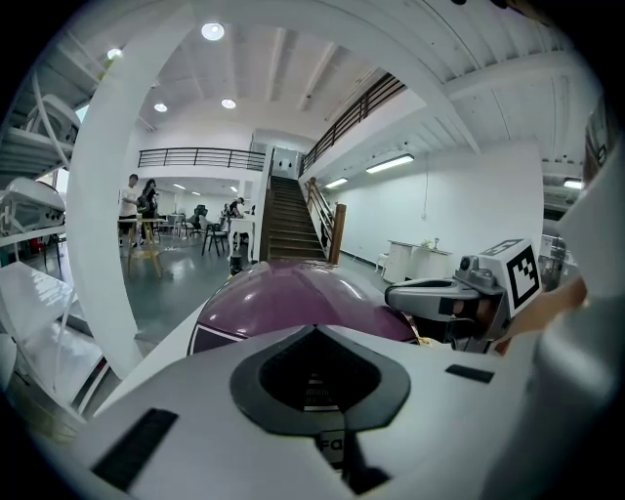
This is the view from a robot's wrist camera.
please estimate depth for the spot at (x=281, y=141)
~596 cm.
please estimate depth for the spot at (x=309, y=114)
~538 cm.
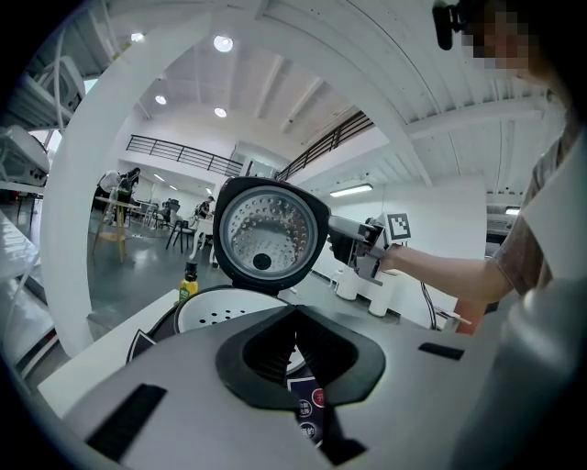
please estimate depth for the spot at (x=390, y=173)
~224 cm.
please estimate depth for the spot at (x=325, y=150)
~314 cm.
